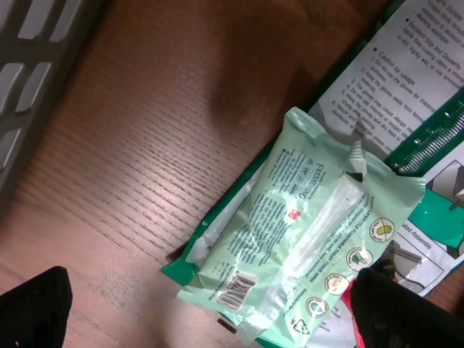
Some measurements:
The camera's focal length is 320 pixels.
gripper tip distance to the pale green pack: 4in
